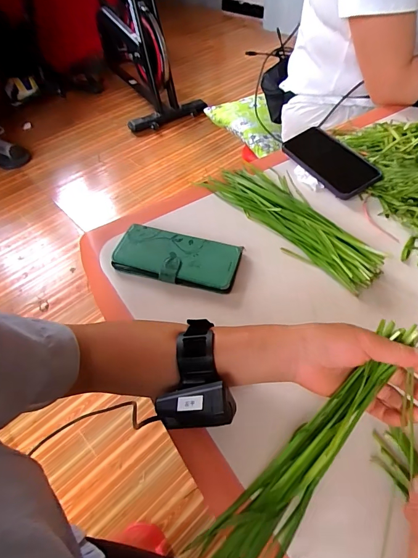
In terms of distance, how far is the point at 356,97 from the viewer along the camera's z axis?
2.741ft

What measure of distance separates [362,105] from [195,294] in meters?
0.687

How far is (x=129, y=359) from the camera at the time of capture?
36.6cm

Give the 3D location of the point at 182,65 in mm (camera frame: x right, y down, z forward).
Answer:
(-168, -1367, 2317)

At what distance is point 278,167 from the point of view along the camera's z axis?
626mm

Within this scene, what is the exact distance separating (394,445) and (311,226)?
278 mm

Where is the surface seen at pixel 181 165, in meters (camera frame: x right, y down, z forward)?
(-0.135, -0.561, 1.787)

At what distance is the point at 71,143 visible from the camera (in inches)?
74.62

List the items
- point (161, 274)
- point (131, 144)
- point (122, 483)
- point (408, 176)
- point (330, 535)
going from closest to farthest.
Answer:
point (330, 535) < point (161, 274) < point (408, 176) < point (122, 483) < point (131, 144)

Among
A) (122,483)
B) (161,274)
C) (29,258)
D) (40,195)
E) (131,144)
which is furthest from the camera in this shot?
(131,144)

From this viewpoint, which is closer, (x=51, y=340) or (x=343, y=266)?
(x=51, y=340)

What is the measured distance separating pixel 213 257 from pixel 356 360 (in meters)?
0.223

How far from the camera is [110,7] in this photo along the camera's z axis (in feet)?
6.213

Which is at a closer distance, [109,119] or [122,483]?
[122,483]

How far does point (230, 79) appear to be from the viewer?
226.6 cm

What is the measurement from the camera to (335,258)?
477 millimetres

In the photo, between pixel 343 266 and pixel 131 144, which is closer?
pixel 343 266

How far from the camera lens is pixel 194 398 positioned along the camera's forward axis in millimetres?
322

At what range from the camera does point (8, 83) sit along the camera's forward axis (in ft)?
6.300

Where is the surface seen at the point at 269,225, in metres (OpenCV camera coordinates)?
(0.088, -0.078, 0.526)

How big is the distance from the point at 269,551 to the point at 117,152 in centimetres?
181.0

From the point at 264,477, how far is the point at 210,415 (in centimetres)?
8.1

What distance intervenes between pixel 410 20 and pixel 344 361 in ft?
2.233
